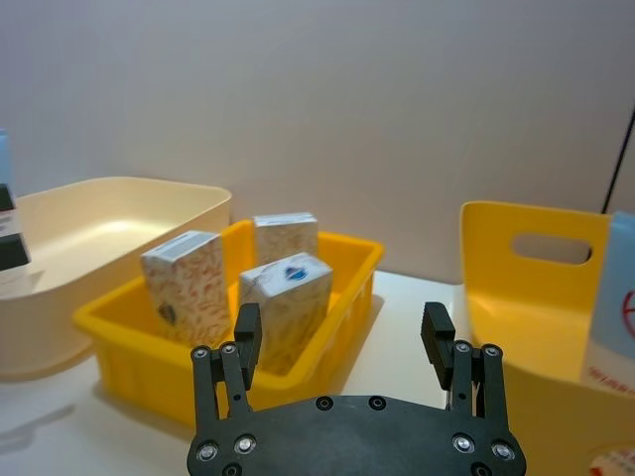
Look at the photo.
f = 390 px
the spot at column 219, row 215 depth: 51 centimeters
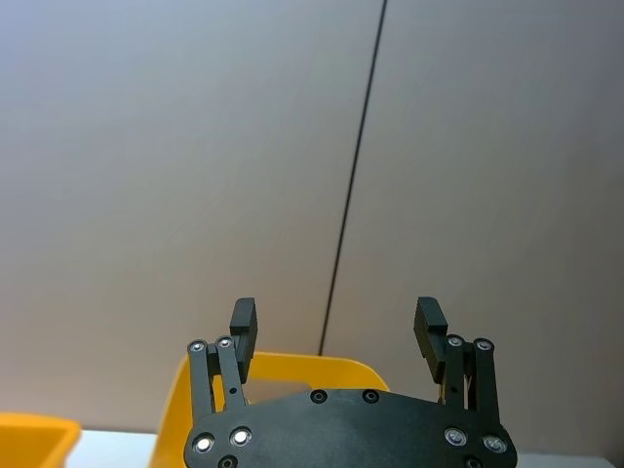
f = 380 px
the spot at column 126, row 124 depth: 36 centimeters
